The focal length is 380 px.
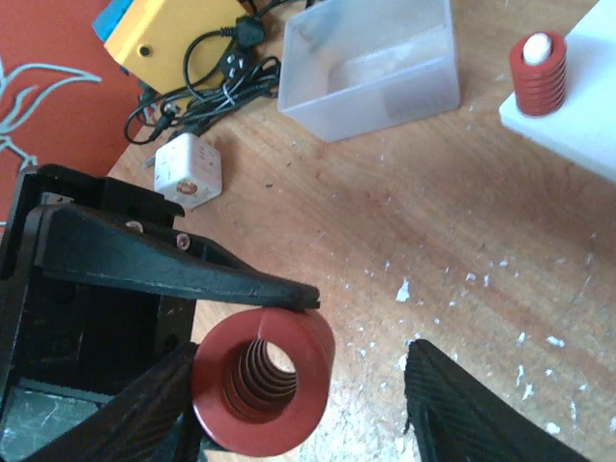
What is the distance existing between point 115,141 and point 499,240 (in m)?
0.595

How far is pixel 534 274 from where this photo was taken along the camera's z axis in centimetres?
24.8

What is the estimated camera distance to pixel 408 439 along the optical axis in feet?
0.839

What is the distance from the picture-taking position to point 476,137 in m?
0.297

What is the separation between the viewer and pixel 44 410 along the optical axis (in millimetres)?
101

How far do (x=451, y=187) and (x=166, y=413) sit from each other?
0.273 m

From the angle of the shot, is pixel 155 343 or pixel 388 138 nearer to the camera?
pixel 155 343

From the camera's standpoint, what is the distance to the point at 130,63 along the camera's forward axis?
41.9 centimetres

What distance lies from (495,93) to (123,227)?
30.1 centimetres

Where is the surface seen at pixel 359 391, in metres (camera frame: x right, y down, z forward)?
(0.039, 0.121, 0.283)

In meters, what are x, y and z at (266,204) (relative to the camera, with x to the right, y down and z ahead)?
(-0.044, -0.028, 0.393)

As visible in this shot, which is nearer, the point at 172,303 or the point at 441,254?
the point at 172,303

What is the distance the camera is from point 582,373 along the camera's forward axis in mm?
219

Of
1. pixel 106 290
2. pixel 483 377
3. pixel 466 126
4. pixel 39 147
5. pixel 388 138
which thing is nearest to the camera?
pixel 106 290

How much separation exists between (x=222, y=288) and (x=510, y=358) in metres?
0.219

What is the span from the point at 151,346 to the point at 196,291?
64mm

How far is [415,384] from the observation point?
0.090 meters

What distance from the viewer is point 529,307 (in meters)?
0.243

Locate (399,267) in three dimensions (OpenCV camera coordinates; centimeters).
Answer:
(7.2, 2.9, 29.7)

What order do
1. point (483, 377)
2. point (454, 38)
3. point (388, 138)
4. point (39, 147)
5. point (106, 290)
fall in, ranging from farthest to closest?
point (39, 147)
point (388, 138)
point (454, 38)
point (483, 377)
point (106, 290)

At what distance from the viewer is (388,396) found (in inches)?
10.69

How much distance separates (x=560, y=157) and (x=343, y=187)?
0.553 feet

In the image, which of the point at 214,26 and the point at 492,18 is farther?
the point at 214,26
